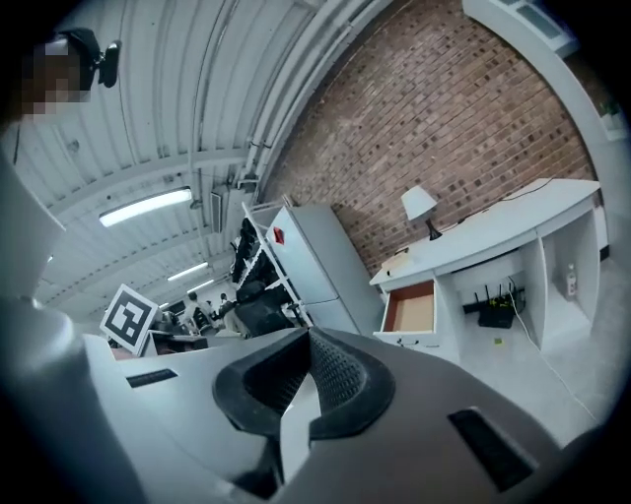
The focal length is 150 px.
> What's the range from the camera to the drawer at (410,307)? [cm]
77.1 cm
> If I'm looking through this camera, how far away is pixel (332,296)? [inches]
45.5 in
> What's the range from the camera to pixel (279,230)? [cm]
130.2 cm
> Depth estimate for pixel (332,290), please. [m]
1.146 m
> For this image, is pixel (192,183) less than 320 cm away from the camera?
yes
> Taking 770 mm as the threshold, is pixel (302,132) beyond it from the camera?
yes
